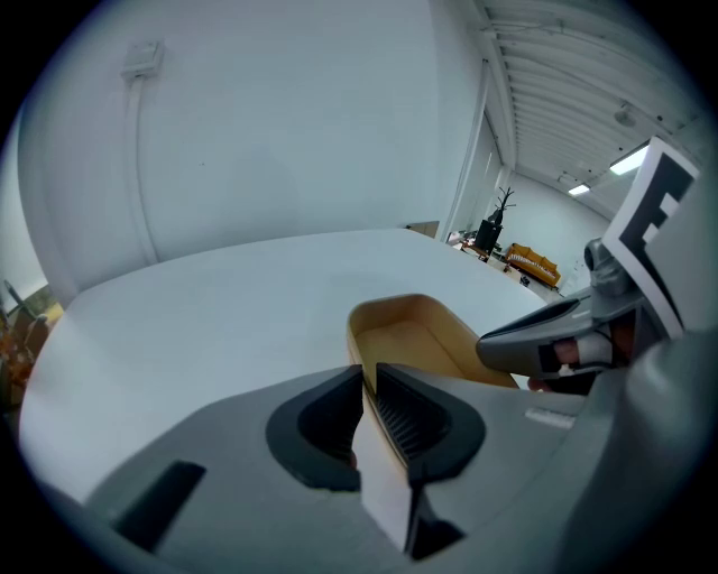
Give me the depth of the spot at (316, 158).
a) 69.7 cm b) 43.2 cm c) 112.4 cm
b) 43.2 cm

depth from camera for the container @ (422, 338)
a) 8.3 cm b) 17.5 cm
b) 17.5 cm

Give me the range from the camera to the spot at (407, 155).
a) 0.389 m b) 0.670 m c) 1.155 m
b) 0.670 m

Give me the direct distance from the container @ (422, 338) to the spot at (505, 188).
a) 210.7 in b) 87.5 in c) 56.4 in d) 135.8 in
a) 210.7 in

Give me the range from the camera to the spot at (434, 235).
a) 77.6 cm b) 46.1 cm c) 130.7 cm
c) 130.7 cm

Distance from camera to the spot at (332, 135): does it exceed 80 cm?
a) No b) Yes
a) No

